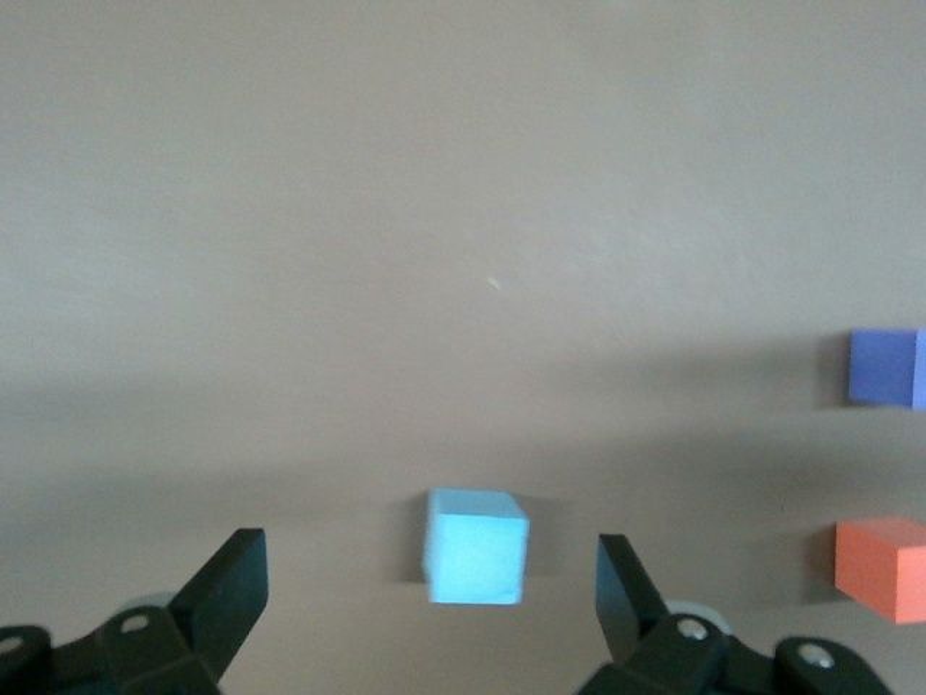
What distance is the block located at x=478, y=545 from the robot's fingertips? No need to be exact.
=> Roughly 8 in.
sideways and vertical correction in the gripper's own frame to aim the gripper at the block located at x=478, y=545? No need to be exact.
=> Right by 1 in; down by 3 in.
